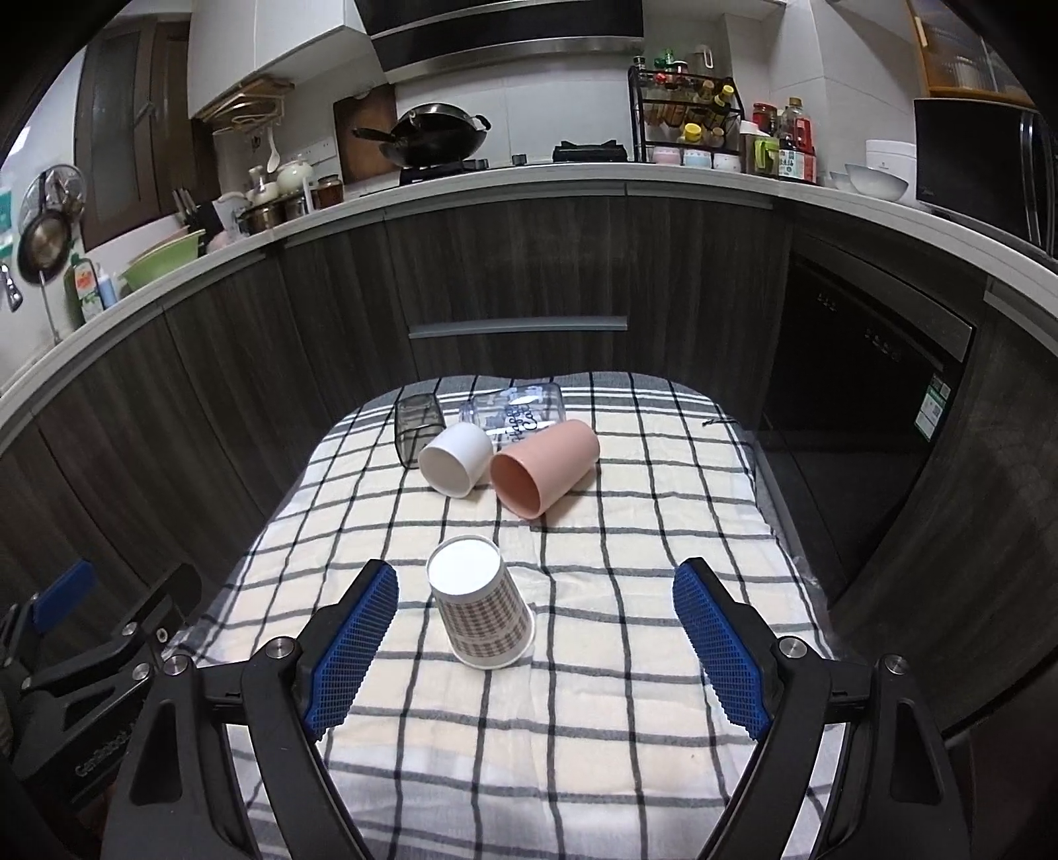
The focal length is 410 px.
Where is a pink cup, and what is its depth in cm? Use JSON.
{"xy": [541, 467], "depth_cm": 37.5}
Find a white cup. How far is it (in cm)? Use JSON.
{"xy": [453, 461], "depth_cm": 41.1}
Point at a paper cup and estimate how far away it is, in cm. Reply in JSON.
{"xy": [490, 625], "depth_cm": 25.5}
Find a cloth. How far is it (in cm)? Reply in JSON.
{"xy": [600, 747], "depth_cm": 22.6}
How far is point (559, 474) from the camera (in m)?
0.387
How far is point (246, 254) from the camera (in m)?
0.790
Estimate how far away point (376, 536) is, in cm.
40.2
